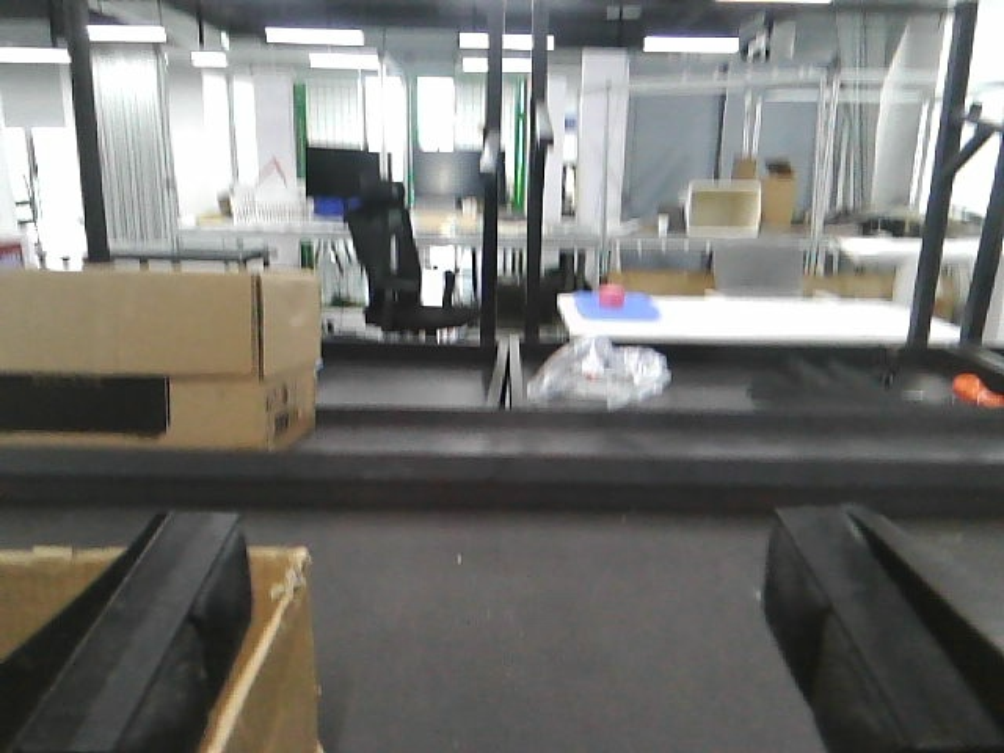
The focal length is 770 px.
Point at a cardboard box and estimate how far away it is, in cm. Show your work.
Location: (120, 322)
Edges: (158, 374), (160, 271)
Span in the image = sqrt((160 - 158)^2 + (374 - 271)^2) = 103 px
Actual span: about 12.6 cm
Depth = focal length * actual span / span in the image = 770 * 12.6 / 103 = 94.2 cm
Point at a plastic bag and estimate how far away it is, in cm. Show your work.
Location: (590, 369)
Edges: (541, 367), (670, 378)
Span in the image = sqrt((670 - 541)^2 + (378 - 367)^2) = 129 px
Actual span: about 27.1 cm
Depth = focal length * actual span / span in the image = 770 * 27.1 / 129 = 161.8 cm
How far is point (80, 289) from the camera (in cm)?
90.2
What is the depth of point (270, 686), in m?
0.381
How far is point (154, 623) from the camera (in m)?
0.081
